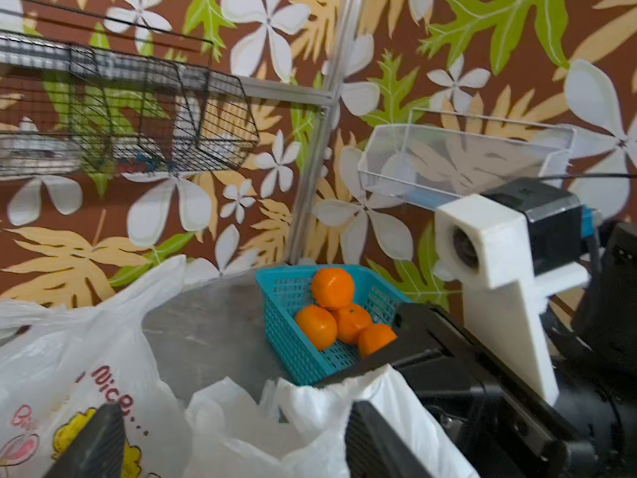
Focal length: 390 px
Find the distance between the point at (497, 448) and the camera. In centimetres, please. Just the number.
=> 19.7
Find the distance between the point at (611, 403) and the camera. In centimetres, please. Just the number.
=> 23.3
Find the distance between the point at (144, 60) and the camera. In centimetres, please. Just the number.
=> 50.4
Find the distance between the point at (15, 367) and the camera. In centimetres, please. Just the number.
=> 34.4
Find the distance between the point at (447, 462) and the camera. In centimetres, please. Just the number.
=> 17.2
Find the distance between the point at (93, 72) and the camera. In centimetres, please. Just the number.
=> 45.5
